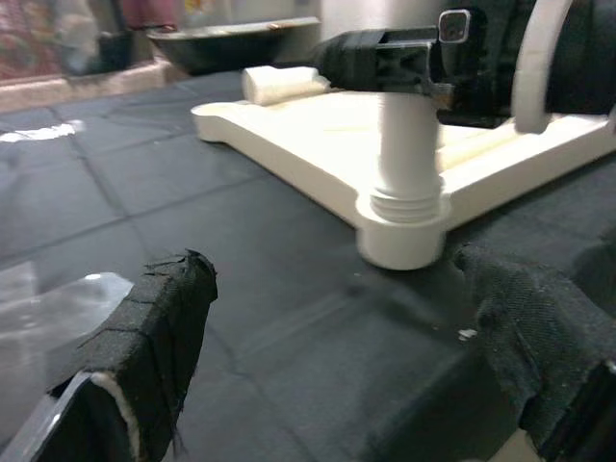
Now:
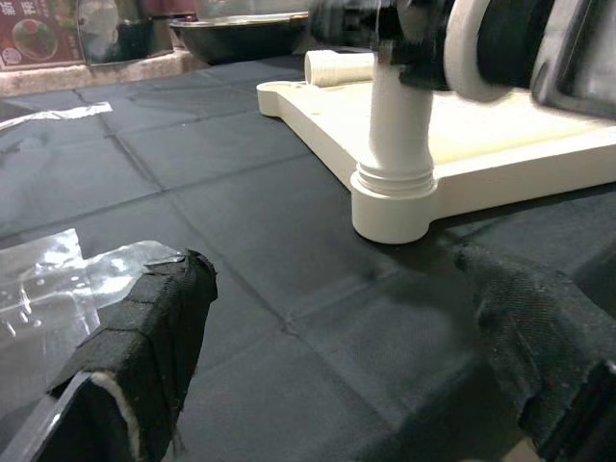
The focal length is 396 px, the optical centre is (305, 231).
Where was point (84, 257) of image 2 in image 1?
[37, 293]
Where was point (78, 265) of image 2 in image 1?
[30, 302]
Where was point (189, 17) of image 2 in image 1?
[168, 28]
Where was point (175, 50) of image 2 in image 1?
[157, 60]
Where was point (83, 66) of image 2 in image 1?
[62, 80]
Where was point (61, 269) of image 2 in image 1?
[11, 306]
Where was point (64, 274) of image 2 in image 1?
[14, 313]
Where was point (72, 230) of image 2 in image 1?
[28, 263]
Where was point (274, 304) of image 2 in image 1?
[222, 342]
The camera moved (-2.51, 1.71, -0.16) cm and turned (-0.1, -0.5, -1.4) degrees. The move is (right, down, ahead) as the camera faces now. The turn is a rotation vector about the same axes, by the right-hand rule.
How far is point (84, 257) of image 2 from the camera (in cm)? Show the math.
Same point in image 1: (37, 293)
Lens distortion: small
Corrected for the turn = (37, 293) rotated by (0.1, 0.5, 1.4) degrees = (41, 285)
Parallax in x = 41 - 84 = -43 px
Pixels from centre = 41 - 305 = -264 px
Depth = (focal length * move right - pixels from centre * move ahead) / parallax = (396 * (-2.51) - (-264) * (-0.16)) / (-43) = (-993.96 - 42.24) / (-43) = -1036.2 / (-43) = 24.1 cm
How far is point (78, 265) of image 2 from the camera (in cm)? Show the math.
Same point in image 1: (30, 302)
Lens distortion: small
Corrected for the turn = (30, 302) rotated by (0.1, 0.5, 1.4) degrees = (34, 294)
Parallax in x = 34 - 78 = -44 px
Pixels from centre = 34 - 305 = -271 px
Depth = (focal length * move right - pixels from centre * move ahead) / parallax = (396 * (-2.51) - (-271) * (-0.16)) / (-44) = (-993.96 - 43.36) / (-44) = -1037.32 / (-44) = 23.6 cm
